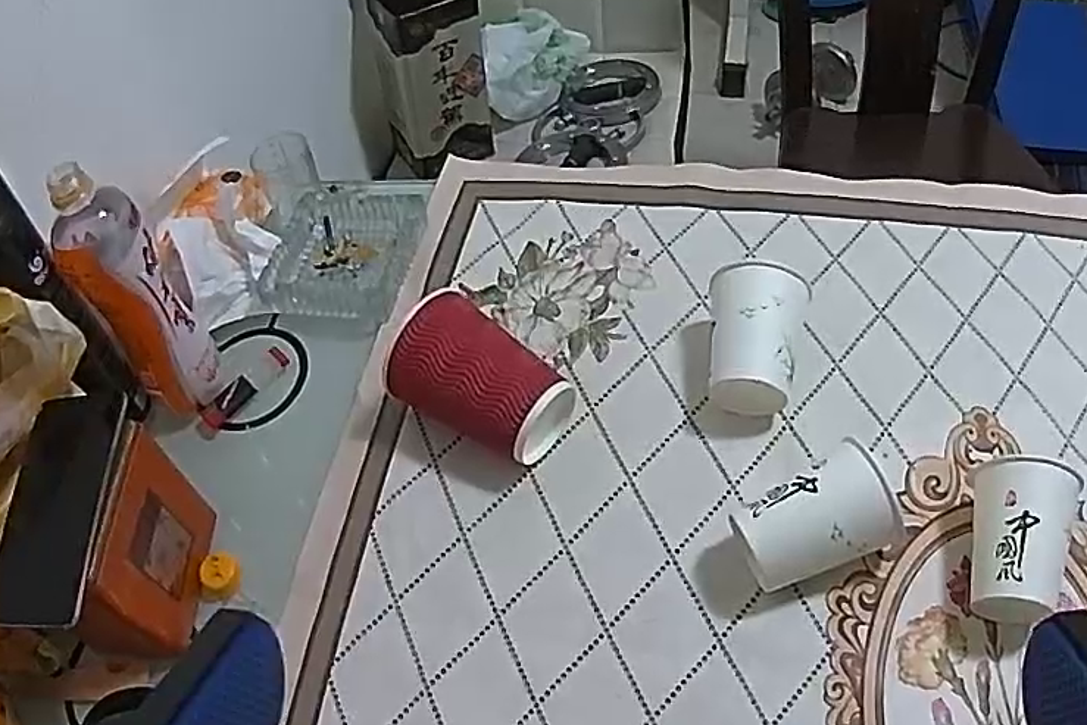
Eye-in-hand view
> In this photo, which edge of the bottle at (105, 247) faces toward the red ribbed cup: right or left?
Right
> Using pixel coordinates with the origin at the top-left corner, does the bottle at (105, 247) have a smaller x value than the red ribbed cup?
Yes
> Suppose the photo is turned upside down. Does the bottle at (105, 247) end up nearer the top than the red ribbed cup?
No
